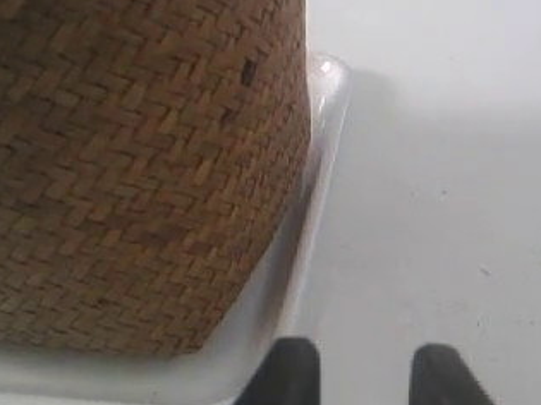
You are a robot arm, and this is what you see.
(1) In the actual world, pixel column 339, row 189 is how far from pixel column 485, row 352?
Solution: 12.1 centimeters
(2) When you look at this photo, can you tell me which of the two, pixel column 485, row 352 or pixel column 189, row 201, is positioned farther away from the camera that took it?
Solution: pixel column 485, row 352
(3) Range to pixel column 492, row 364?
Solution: 31.9 centimeters
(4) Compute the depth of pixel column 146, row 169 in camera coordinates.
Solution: 26.5 centimeters
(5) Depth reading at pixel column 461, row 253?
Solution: 36.9 centimeters
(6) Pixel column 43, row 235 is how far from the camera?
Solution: 27.2 centimeters
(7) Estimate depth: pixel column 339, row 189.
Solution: 41.3 centimeters
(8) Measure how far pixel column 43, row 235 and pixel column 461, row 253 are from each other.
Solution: 18.2 centimeters
